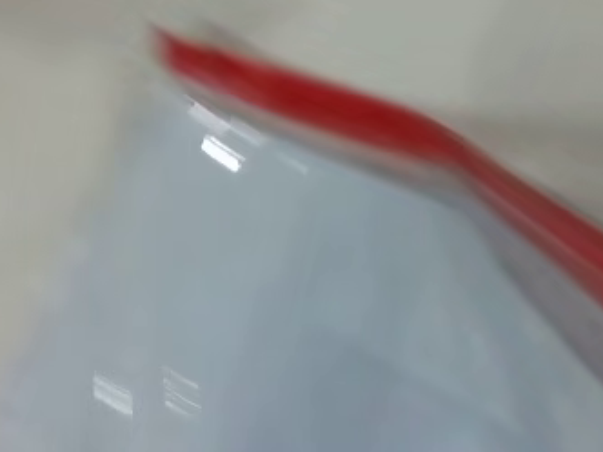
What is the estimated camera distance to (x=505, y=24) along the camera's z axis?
248mm

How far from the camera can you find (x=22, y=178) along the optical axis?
362 millimetres

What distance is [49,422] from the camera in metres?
0.313

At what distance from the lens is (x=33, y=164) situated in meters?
0.360

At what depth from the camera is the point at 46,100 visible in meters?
0.364

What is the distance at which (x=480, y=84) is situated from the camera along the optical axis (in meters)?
0.246

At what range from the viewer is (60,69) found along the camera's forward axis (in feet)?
1.190

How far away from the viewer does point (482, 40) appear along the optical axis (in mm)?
250
